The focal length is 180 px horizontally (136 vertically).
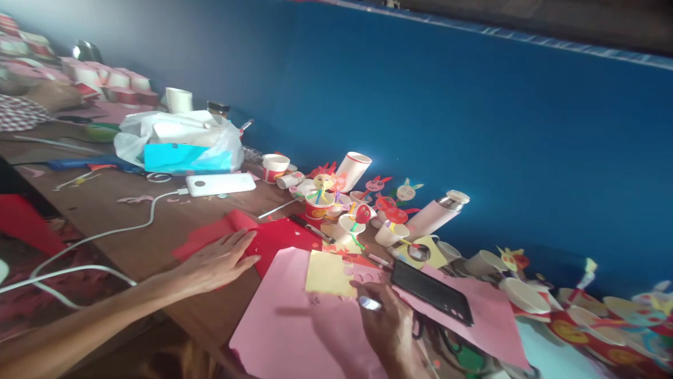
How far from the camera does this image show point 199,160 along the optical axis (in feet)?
1.42

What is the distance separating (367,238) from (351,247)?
0.242ft

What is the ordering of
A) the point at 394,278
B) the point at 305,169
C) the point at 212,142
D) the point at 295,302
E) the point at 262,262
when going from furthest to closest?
the point at 305,169 > the point at 212,142 > the point at 394,278 > the point at 262,262 > the point at 295,302

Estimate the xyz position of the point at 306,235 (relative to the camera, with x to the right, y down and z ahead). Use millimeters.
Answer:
(-72, 144, 432)

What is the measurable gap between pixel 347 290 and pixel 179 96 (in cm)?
93.2

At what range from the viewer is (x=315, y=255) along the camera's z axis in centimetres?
39.1

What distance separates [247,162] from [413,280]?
0.68 meters

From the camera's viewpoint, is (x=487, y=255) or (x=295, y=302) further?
(x=487, y=255)

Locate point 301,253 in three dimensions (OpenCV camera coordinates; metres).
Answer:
(-0.074, 0.178, 0.382)

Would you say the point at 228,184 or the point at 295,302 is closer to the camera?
the point at 295,302

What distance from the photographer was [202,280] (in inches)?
9.20

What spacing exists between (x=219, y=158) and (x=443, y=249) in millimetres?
688

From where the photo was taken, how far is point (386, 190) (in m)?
0.55

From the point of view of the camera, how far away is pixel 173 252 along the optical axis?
0.982 ft

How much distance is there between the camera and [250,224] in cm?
39.4

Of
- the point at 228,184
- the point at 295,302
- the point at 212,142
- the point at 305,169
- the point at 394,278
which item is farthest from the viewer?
the point at 305,169

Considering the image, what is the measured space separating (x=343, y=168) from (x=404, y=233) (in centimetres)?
27.7

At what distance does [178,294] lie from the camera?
213mm

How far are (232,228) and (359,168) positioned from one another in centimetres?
35.6

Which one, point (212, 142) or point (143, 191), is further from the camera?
point (212, 142)

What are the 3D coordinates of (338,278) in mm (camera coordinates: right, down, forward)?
(3, 235, 367)

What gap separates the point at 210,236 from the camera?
0.35 m

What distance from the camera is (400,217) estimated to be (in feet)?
1.44
